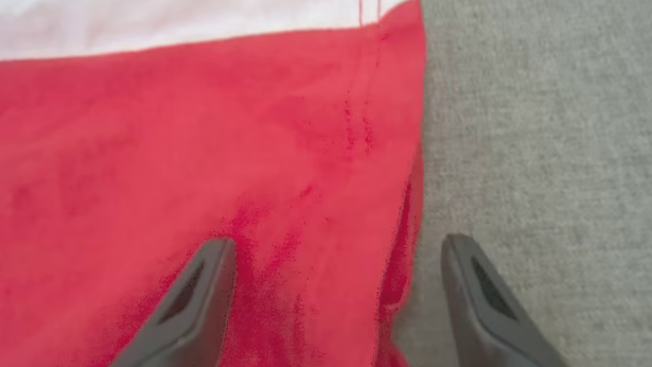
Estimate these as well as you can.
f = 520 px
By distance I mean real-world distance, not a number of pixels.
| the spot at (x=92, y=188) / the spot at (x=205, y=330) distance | 7 cm |
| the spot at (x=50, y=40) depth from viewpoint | 16 cm |
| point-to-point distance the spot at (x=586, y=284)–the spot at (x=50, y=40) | 16 cm |
